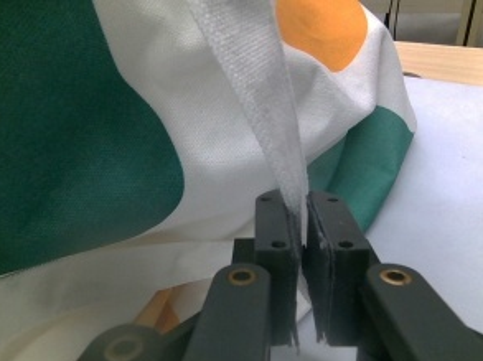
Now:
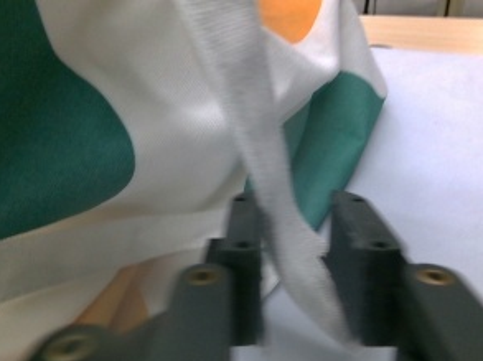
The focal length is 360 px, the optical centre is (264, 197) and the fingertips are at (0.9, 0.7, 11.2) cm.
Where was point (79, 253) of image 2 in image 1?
[123, 275]
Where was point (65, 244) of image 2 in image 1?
[111, 267]
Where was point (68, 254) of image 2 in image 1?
[113, 276]
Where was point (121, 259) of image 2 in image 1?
[162, 281]
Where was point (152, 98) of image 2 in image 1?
[202, 125]
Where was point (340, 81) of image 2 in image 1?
[375, 117]
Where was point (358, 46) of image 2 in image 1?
[395, 84]
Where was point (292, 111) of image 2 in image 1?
[328, 145]
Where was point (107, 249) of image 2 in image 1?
[151, 271]
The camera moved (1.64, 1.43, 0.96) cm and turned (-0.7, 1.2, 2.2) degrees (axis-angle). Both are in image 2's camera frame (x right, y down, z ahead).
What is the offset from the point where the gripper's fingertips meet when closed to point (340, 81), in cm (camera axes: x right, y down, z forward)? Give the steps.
Match in image 1: (375, 117)
Lens distortion: small
With the camera's turn undone = (375, 117) rotated by (0.7, -1.2, -2.2) degrees = (364, 109)
Shift in y = 109 - 81 = 28 px
Pixels from centre = 109 - 197 = -88 px
Depth = (focal length * move down - pixels from centre * move ahead) / shift = (360 * 1.43 - (-88) * 0.96) / 28 = (514.8 - (-84.48)) / 28 = 599.28 / 28 = 21.4 cm
Right of the camera = (x - centre x) * depth / focal length = (340 - 264) * 21.4 / 360 = 4.5 cm
Down from the camera = (y - centre y) * depth / focal length = (81 - 197) * 21.4 / 360 = -6.9 cm
Offset = (right, down, depth) - fingertips = (4.5, -6.9, 21.4) - (0.9, 0.7, 11.2) = (3.6, -7.6, 10.2) cm
Between the fingers? no
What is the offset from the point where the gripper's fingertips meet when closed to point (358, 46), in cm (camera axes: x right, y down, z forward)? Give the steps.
Match in image 1: (395, 84)
Lens distortion: small
With the camera's turn undone = (395, 84) rotated by (0.7, -1.2, -2.2) degrees = (383, 75)
Shift in y = 75 - 46 = 29 px
Pixels from centre = 75 - 197 = -122 px
Depth = (focal length * move down - pixels from centre * move ahead) / shift = (360 * 1.43 - (-122) * 0.96) / 29 = (514.8 - (-117.12)) / 29 = 631.92 / 29 = 21.8 cm
Right of the camera = (x - centre x) * depth / focal length = (358 - 264) * 21.8 / 360 = 5.7 cm
Down from the camera = (y - centre y) * depth / focal length = (46 - 197) * 21.8 / 360 = -9.1 cm
Offset = (right, down, depth) - fingertips = (5.7, -9.1, 21.8) - (0.9, 0.7, 11.2) = (4.8, -9.8, 10.6) cm
Between the fingers? no
